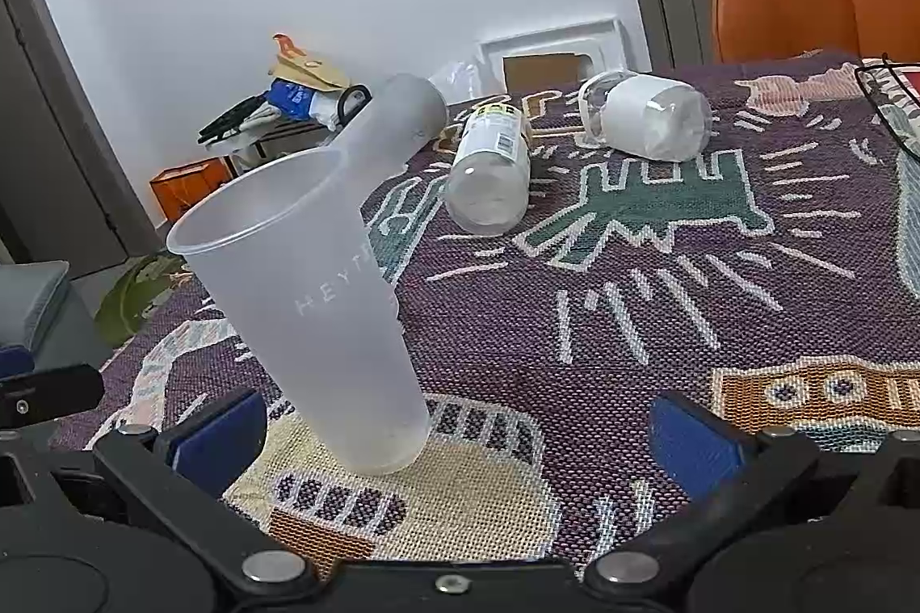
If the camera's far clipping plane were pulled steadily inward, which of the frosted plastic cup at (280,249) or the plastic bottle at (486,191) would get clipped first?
The plastic bottle

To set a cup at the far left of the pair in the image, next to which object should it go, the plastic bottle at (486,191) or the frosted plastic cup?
The frosted plastic cup

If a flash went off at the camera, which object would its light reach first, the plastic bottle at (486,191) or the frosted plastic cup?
The frosted plastic cup

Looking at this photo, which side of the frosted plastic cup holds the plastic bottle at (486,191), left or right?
Right

